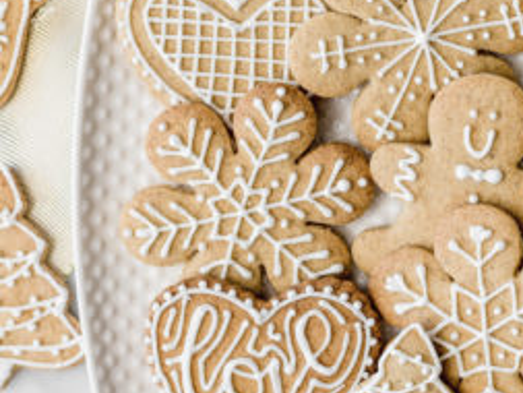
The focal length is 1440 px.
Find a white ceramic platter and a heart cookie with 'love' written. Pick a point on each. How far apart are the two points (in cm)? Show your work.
White ceramic platter: pixel (131, 116), depth: about 56.7 cm
Heart cookie with 'love' written: pixel (261, 352), depth: about 55.4 cm
Offset in the image plane: about 10.5 cm
Depth offset = 56.7 - 55.4 = 1.3 cm
Distance = sqrt(offset in the image plane^2 + depth offset^2) = sqrt(10.5^2 + 1.3^2) = 10.6 cm
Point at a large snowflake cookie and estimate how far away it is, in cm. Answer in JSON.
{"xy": [247, 193], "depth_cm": 55.2}
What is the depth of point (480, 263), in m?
0.539
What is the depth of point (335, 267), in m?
0.556
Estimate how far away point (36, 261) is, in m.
0.601
